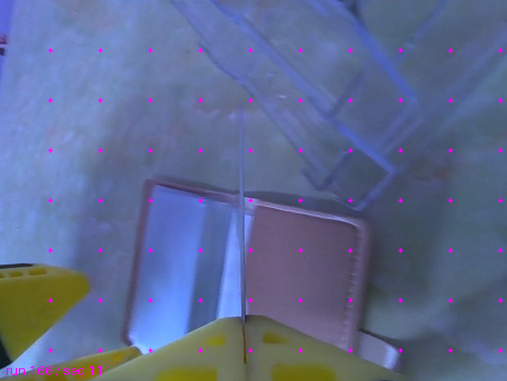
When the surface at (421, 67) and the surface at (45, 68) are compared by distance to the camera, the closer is the surface at (421, 67).
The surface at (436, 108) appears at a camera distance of 151 mm.
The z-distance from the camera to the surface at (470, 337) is 136 mm.
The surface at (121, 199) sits 304 mm from the camera.
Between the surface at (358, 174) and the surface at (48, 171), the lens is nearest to the surface at (358, 174).
